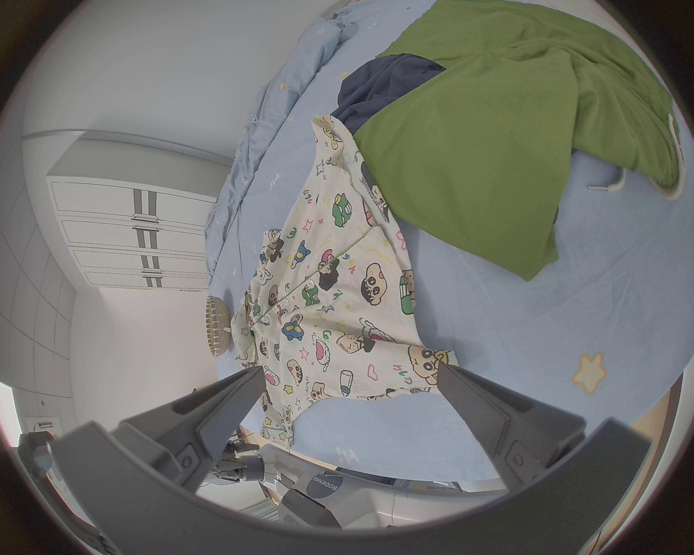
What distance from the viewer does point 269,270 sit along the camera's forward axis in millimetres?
341

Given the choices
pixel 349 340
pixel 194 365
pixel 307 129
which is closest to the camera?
pixel 349 340

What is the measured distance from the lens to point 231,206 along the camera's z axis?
0.74 metres

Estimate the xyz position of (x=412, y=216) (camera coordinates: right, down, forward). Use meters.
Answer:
(0.062, -0.057, 0.165)

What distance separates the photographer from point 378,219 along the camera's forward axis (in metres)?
0.20

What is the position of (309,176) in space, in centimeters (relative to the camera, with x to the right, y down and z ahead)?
(-6.3, -17.4, 29.6)

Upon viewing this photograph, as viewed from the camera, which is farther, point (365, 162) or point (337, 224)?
point (337, 224)

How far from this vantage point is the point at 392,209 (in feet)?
0.58

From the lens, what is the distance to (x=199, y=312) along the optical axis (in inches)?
93.88

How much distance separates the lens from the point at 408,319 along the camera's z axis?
17.4 cm

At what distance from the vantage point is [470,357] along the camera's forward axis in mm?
145

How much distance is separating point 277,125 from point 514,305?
746 millimetres

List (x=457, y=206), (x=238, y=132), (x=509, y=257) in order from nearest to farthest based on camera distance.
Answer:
(x=509, y=257) < (x=457, y=206) < (x=238, y=132)

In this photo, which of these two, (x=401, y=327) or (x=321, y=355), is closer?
(x=401, y=327)

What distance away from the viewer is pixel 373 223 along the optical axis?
206 mm

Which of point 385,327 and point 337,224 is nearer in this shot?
point 385,327

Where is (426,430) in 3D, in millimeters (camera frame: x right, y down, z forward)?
(89, 168, 162)

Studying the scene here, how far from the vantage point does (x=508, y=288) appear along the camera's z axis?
127 mm

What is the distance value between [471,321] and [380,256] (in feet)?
0.38

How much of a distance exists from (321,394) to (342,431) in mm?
68

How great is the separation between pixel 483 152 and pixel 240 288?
0.70m

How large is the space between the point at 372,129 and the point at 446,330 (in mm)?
224

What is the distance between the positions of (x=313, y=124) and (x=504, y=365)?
360 millimetres
